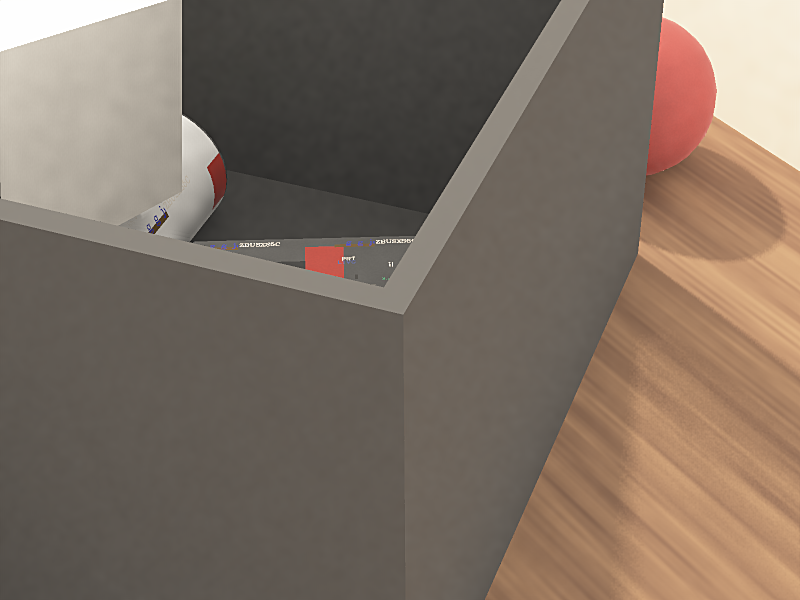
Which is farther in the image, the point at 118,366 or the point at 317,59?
the point at 317,59

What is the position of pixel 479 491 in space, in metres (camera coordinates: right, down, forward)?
(0.023, 0.055, 0.488)

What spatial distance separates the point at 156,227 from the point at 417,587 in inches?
8.75

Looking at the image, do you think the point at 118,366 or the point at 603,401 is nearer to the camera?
the point at 118,366

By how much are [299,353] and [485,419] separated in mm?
97

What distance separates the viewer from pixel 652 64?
1.982ft

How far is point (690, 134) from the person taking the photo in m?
0.68

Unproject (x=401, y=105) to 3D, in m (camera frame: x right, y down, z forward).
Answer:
(0.001, -0.076, 0.657)

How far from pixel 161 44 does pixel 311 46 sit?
0.10 metres

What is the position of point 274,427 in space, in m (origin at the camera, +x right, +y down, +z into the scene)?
(-0.031, 0.031, 0.411)

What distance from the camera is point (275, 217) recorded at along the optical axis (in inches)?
26.93

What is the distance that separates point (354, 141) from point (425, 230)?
0.28 m

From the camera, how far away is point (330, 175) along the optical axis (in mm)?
692

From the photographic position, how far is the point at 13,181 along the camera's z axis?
497 mm

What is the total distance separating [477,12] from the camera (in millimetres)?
619

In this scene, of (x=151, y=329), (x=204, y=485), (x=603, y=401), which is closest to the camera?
(x=151, y=329)

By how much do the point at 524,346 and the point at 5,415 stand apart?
0.502ft

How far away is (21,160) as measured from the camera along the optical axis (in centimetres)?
50.0

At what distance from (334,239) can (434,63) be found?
78 mm

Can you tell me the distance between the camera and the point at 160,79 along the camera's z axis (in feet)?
1.89

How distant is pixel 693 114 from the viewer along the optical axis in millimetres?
675

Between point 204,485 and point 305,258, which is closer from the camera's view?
point 204,485

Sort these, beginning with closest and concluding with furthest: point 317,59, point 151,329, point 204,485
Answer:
point 151,329 → point 204,485 → point 317,59
